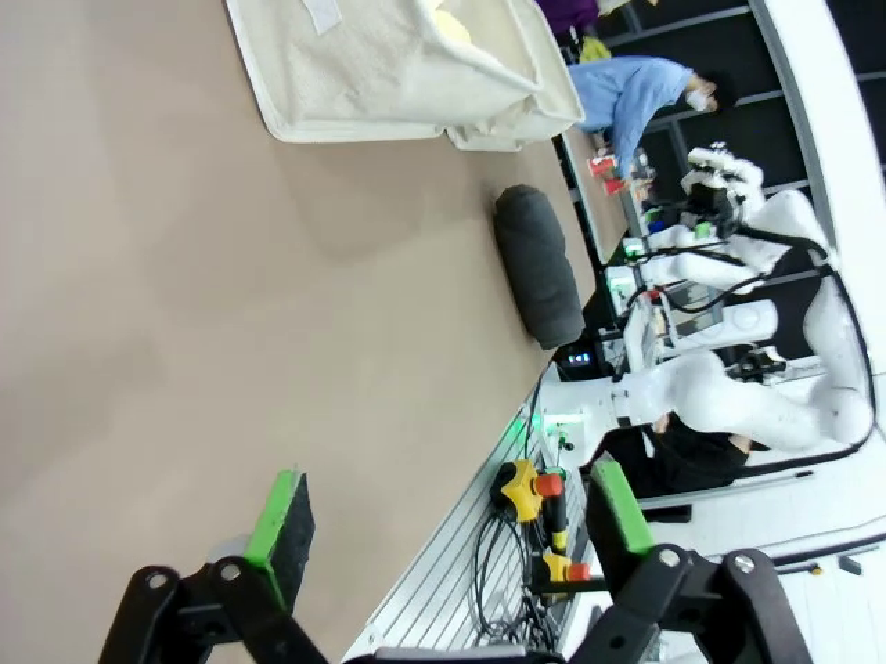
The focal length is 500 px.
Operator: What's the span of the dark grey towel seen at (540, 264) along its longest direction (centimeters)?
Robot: Roughly 21.0 cm.
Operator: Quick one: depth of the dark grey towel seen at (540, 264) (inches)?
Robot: Roughly 23.9 in.
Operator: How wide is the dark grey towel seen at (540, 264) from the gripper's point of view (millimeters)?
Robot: Roughly 80 mm.
